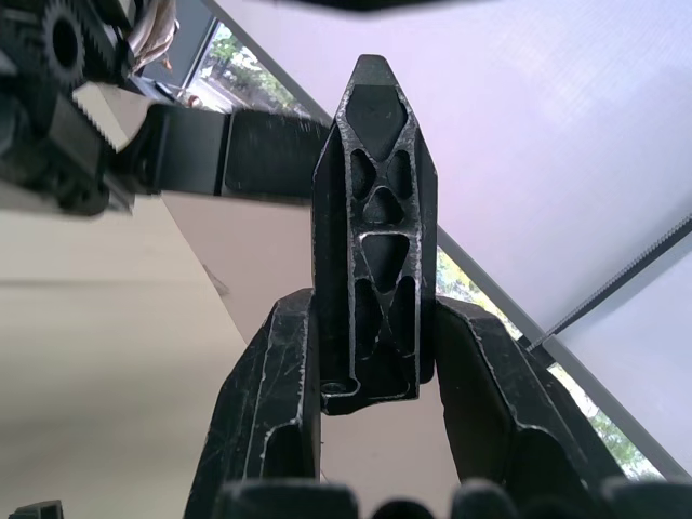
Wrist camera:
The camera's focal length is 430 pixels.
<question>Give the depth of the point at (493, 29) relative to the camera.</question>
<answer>0.644 metres</answer>
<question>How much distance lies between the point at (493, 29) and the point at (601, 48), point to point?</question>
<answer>0.156 metres</answer>
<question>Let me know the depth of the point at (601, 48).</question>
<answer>0.571 metres</answer>
